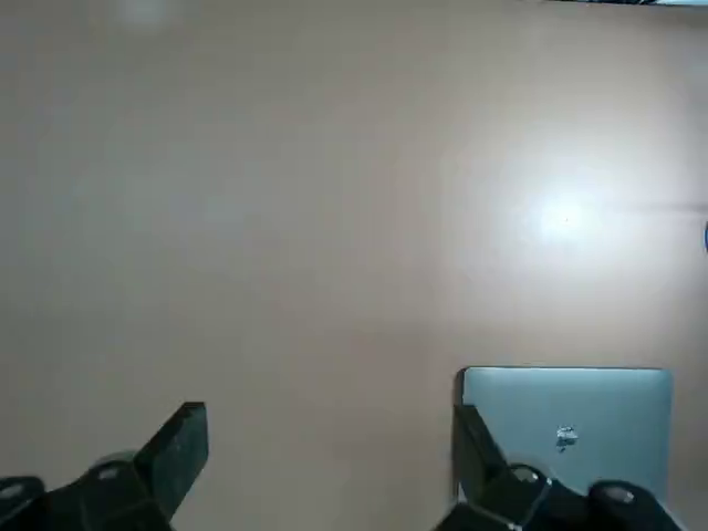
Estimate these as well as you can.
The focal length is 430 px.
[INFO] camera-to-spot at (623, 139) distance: 588 mm
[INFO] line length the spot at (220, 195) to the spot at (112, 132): 171 mm
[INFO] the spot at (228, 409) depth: 611 mm
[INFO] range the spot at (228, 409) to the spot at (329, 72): 491 mm
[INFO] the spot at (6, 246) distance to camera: 592 mm
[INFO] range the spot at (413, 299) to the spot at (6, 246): 572 mm
